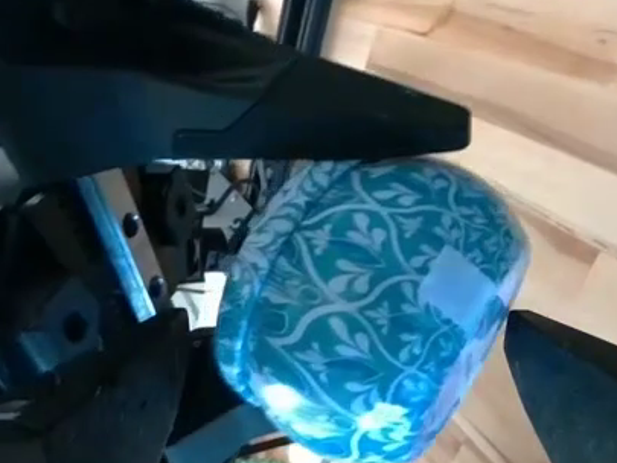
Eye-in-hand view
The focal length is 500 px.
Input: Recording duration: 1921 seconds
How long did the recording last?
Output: The recording lasted 1921 seconds.
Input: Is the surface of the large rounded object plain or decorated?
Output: It is decorated with a pale pattern of leaves and vines.
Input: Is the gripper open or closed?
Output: open
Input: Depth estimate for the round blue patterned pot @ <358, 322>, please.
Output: ~3.2 in
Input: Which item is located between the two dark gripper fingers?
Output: the rounded teal object
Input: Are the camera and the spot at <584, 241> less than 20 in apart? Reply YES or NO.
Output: YES
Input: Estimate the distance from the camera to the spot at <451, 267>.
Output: ~3.2 in
